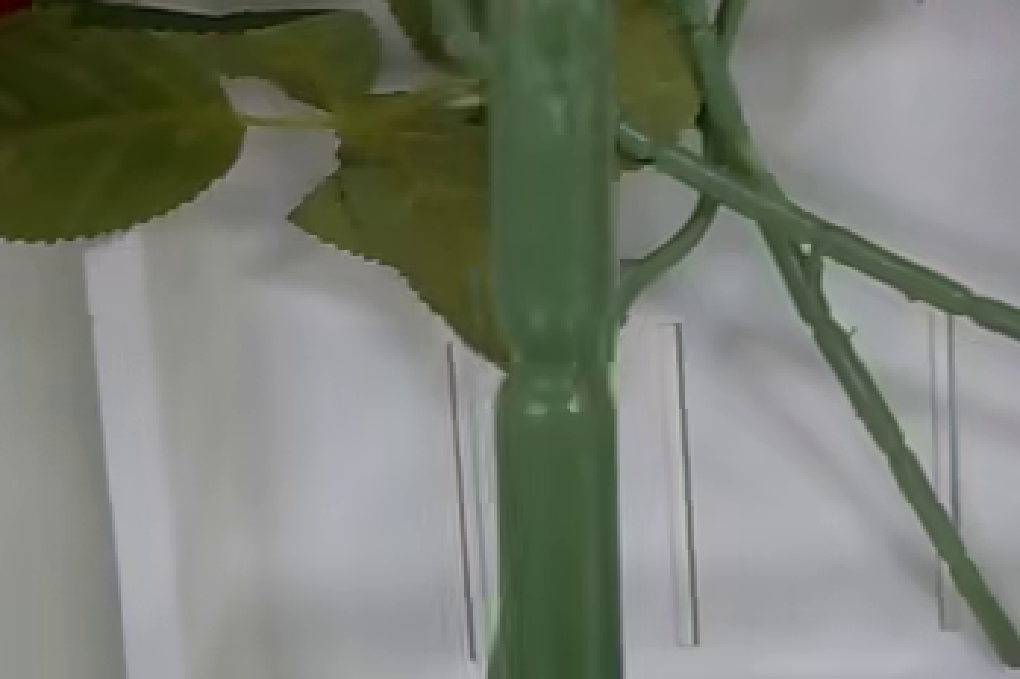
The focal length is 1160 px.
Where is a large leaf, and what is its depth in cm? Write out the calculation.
Pixel: (22, 127)
Edge pixels: (55, 19), (55, 239)
Apparent size = 239 - 19 = 220 px
Real size ≈ 4.1 cm
Depth = focal length * real size / apparent size = 1160 * 4.1 / 220 = 21.6 cm
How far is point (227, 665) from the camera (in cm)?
25.4
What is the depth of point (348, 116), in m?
0.227
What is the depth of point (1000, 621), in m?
0.259
